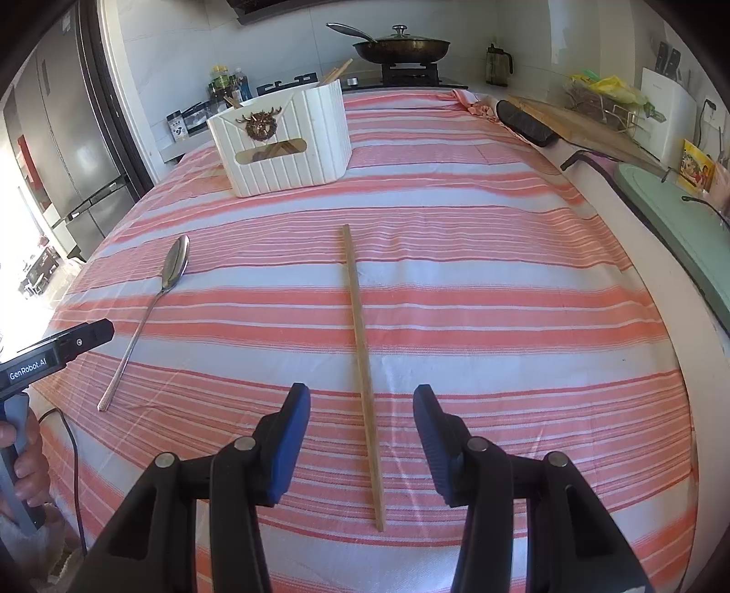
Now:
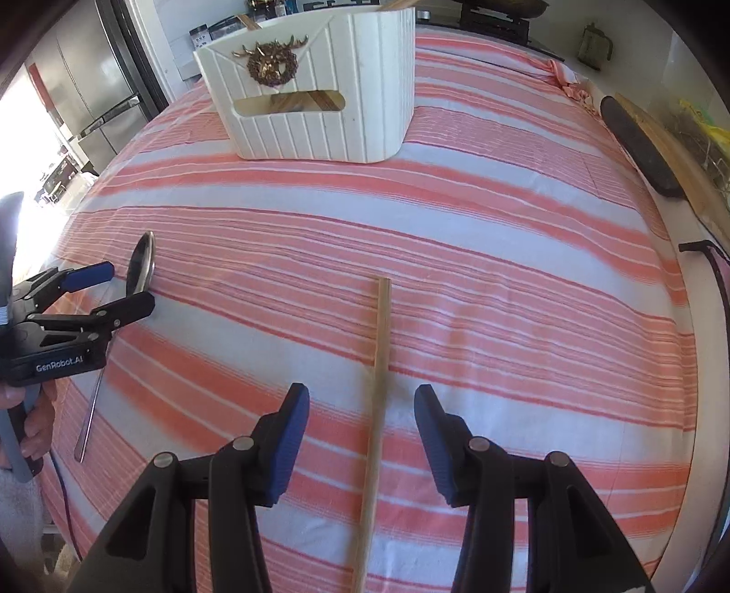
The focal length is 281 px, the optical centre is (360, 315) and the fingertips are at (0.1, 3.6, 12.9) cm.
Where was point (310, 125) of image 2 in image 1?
[286, 164]
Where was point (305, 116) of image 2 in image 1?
[283, 158]
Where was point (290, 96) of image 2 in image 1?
[272, 147]
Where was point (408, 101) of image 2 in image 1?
[345, 139]
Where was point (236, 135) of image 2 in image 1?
[236, 179]
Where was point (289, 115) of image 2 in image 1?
[273, 159]
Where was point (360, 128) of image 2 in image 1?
[318, 161]
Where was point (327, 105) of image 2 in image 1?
[294, 150]
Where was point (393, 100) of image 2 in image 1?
[335, 139]
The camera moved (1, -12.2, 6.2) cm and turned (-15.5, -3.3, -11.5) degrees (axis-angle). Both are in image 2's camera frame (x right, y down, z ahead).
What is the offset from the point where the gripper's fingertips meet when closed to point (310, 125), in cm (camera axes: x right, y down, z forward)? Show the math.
In image 1: (286, 164)
Lens distortion: too large to triangulate
Depth ≈ 17.2 cm
Right of the camera ≈ -3.8 cm
Down from the camera ≈ -14.2 cm
Offset = (right, down, depth) - fingertips = (-3.8, -14.2, 17.2) - (0.1, 3.6, 12.9) = (-3.9, -17.8, 4.3) cm
Would closing now pinch that exact spot? no
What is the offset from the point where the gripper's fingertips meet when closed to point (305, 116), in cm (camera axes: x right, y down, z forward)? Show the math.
In image 1: (283, 158)
Lens distortion: too large to triangulate
Depth ≈ 16.5 cm
Right of the camera ≈ -4.0 cm
Down from the camera ≈ -14.6 cm
Offset = (right, down, depth) - fingertips = (-4.0, -14.6, 16.5) - (0.1, 3.6, 12.9) = (-4.1, -18.2, 3.6) cm
Would closing now pinch that exact spot? no
